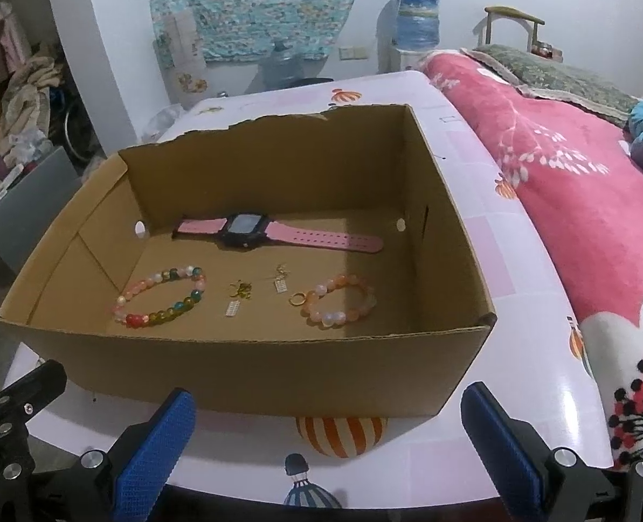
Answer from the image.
At what distance from the camera does the surface at (281, 287) appear?
A) 0.281 m B) 0.040 m C) 0.146 m D) 0.076 m
Answer: A) 0.281 m
Camera-to-surface at (54, 171) range?
A) 1.135 m B) 0.684 m
Answer: A) 1.135 m
How far back from the lens is the surface at (183, 489)?
A) 0.272 m B) 0.173 m
Answer: B) 0.173 m
closer to camera: the surface at (206, 57) or the surface at (526, 174)?
A) the surface at (526, 174) B) the surface at (206, 57)
Answer: A) the surface at (526, 174)
What's the distance from my viewpoint to the surface at (243, 88)?
A) 7.646 m B) 3.020 m C) 4.806 m D) 1.898 m
Answer: D) 1.898 m
From this vantage point, how far off is the surface at (588, 314)?
A) 0.448 m B) 0.968 m C) 0.207 m D) 0.096 m
Answer: C) 0.207 m
Straight-line distance, the surface at (54, 171) to the surface at (281, 287)?
A) 4.457 m B) 1.541 m C) 7.582 m D) 2.620 m
Answer: B) 1.541 m
